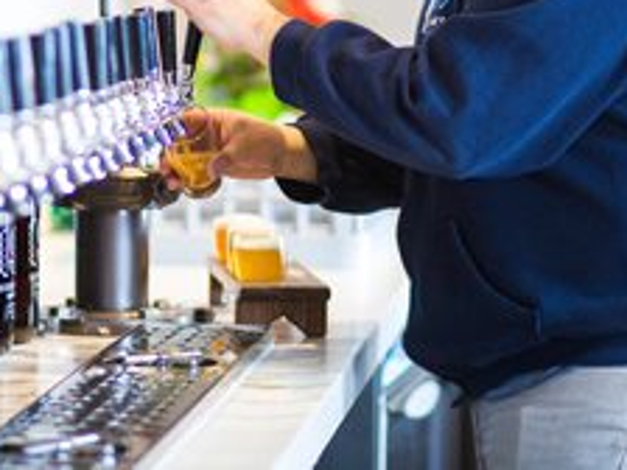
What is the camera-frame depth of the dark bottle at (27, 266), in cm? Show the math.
Edge pixels: (27, 214), (27, 340)
Actual size across the line of sight: about 15.4 cm
Size in pixels = 340 - 214 = 126 px
Focal length: about 2140 px
Distance = focal length * actual size / size in pixels = 2140 * 15.4 / 126 = 261.6 cm
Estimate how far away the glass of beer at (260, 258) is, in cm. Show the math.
Edge pixels: (260, 225), (260, 284)
Actual size across the line of sight: about 7.8 cm
Size in pixels = 284 - 225 = 59 px
Distance = focal length * actual size / size in pixels = 2140 * 7.8 / 59 = 282.9 cm
